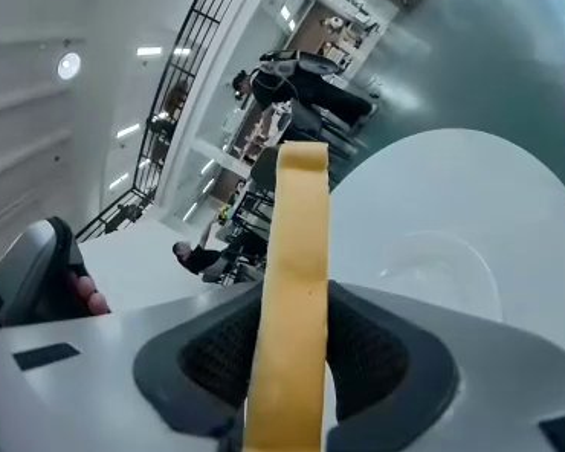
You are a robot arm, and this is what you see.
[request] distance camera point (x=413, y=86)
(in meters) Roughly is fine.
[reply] 1.50
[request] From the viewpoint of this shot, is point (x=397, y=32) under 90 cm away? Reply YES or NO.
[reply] NO
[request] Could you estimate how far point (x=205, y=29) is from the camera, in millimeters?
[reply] 3372
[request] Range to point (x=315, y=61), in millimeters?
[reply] 1705
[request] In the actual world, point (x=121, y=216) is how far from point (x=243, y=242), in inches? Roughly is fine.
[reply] 165
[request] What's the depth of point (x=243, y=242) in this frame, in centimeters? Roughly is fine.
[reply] 316
